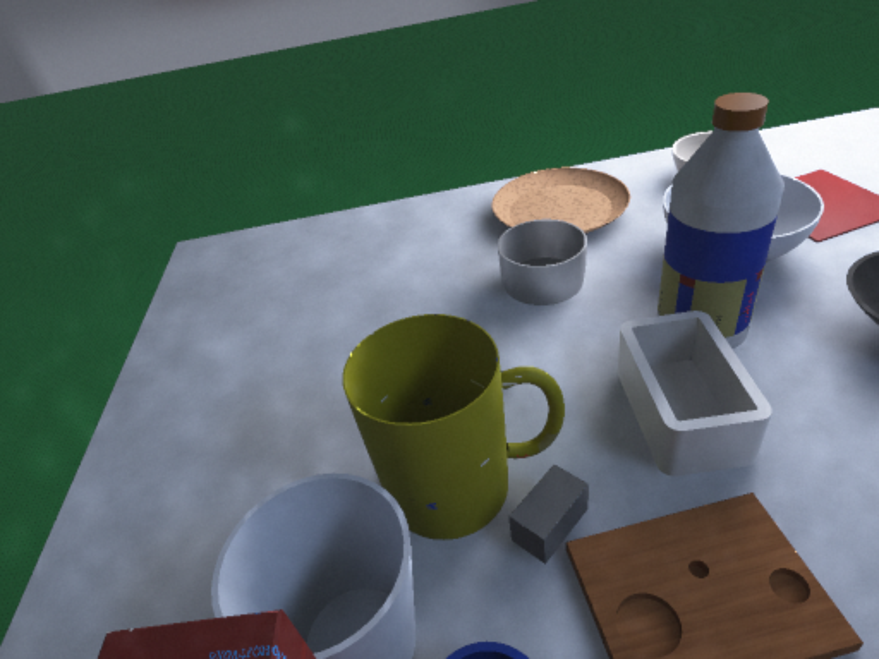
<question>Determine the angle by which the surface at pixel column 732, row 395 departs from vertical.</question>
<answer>0 deg</answer>
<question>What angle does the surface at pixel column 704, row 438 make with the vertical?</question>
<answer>0 deg</answer>
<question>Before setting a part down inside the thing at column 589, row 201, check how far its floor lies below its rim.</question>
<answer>0.013 meters</answer>
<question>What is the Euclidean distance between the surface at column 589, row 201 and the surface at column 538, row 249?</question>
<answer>0.117 meters</answer>
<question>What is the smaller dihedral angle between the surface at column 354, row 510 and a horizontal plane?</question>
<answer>81 deg</answer>
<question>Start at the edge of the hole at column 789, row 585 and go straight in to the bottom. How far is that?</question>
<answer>0.006 meters</answer>
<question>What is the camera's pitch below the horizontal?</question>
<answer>39 deg</answer>
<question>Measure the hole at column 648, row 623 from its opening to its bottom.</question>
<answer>0.006 meters</answer>
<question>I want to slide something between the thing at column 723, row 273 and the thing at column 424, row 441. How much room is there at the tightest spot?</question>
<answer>0.148 meters</answer>
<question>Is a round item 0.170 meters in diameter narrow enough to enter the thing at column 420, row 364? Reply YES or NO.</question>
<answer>NO</answer>
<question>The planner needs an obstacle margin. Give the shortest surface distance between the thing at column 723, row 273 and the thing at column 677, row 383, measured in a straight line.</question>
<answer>0.005 meters</answer>
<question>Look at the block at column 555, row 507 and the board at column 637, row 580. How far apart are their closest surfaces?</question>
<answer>0.004 meters</answer>
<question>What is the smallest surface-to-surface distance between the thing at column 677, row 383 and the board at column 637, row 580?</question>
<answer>0.024 meters</answer>
